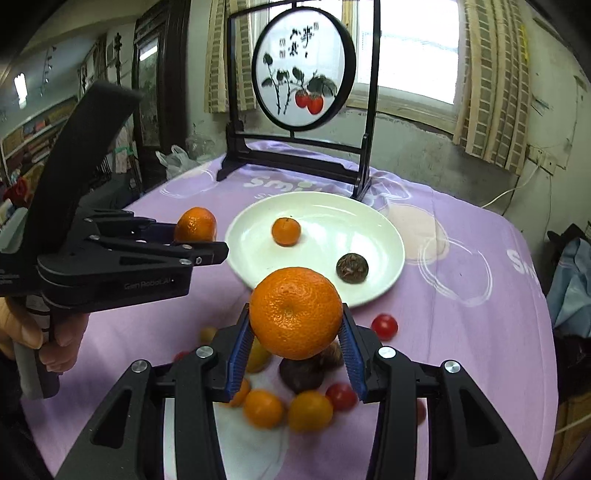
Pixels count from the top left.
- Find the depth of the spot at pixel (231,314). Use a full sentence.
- The depth of the spot at pixel (231,314) is 25.6 centimeters.
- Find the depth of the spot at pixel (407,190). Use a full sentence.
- The depth of the spot at pixel (407,190) is 47.5 centimeters.
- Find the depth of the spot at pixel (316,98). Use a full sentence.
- The depth of the spot at pixel (316,98) is 36.1 centimeters.
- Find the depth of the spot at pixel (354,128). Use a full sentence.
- The depth of the spot at pixel (354,128) is 93.5 centimeters.
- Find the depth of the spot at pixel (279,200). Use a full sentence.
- The depth of the spot at pixel (279,200) is 40.0 centimeters.
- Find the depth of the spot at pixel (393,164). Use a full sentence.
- The depth of the spot at pixel (393,164) is 95.3 centimeters.
